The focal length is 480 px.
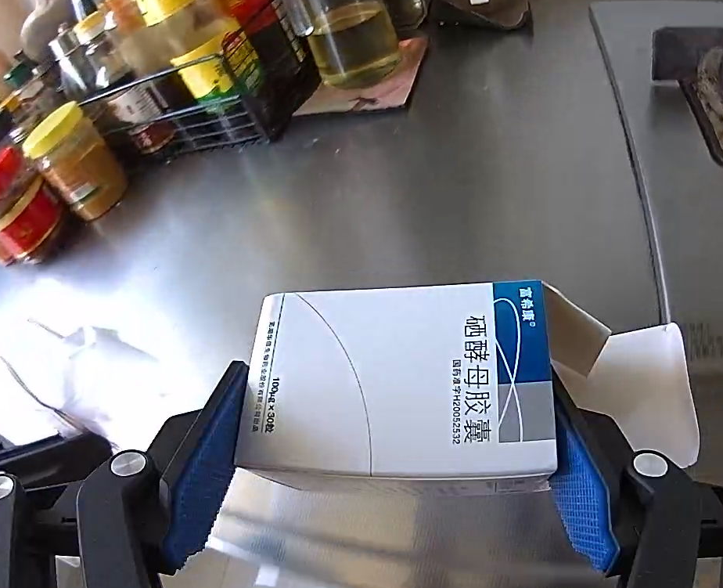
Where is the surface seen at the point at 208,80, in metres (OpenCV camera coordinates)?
(-0.130, -0.175, 0.359)

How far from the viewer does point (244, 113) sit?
382 millimetres

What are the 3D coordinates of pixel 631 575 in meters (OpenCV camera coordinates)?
(0.036, 0.040, 0.051)

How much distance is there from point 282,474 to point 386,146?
11.22 inches

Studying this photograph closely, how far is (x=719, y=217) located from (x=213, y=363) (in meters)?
0.297

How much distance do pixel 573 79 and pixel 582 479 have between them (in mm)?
339

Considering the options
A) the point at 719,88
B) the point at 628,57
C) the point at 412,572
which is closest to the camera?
the point at 412,572

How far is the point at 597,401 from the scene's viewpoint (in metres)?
0.131

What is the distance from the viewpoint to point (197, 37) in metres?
0.332

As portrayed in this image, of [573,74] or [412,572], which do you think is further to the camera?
[573,74]

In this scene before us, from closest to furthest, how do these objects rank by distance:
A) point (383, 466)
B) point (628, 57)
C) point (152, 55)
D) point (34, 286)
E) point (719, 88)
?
point (383, 466) < point (719, 88) < point (628, 57) < point (152, 55) < point (34, 286)

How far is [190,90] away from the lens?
1.245 ft

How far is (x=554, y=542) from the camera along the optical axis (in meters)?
0.160

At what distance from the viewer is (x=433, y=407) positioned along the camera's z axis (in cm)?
9.5

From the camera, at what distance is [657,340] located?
13.4 cm

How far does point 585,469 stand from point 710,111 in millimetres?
304

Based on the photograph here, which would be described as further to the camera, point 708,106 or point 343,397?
point 708,106

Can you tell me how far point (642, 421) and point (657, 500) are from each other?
0.070m

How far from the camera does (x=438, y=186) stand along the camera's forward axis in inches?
11.73

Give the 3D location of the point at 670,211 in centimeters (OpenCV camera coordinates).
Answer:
(16.5, -4.1, 21.6)

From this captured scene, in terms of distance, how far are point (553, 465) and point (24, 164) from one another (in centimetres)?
51.2

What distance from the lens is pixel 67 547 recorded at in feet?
0.222

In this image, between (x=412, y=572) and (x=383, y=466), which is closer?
(x=383, y=466)
